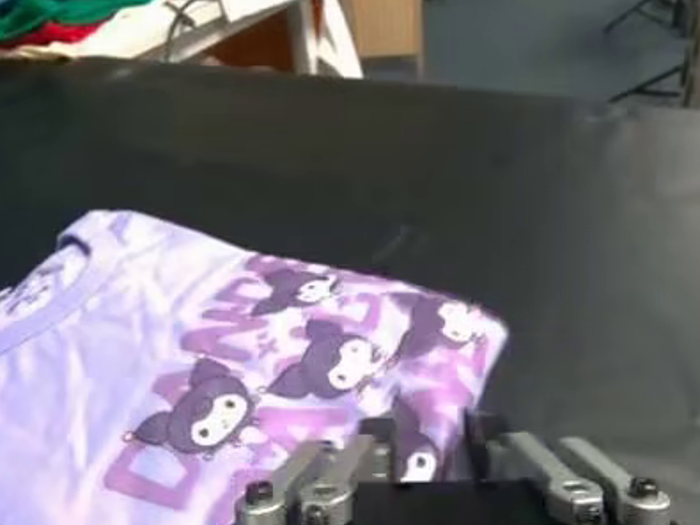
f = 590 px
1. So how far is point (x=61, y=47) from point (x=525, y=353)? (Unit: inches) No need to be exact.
30 in
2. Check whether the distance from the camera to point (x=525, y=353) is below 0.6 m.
yes
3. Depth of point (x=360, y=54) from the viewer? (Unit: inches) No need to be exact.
107 in
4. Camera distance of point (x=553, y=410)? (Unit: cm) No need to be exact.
26 cm
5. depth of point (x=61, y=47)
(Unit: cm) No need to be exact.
81 cm
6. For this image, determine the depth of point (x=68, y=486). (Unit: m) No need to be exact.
0.24 m
